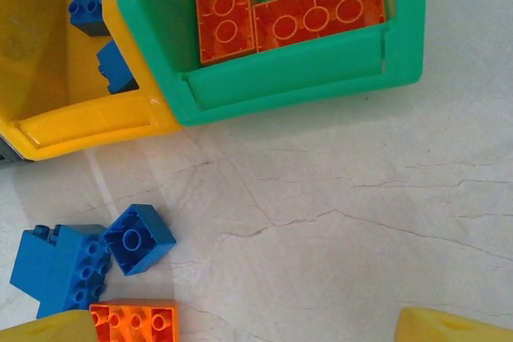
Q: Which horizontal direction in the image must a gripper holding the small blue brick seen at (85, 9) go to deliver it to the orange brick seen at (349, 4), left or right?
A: right
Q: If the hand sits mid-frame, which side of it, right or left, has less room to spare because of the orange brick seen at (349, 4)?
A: right
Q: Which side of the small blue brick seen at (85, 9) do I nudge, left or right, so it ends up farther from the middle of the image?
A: right
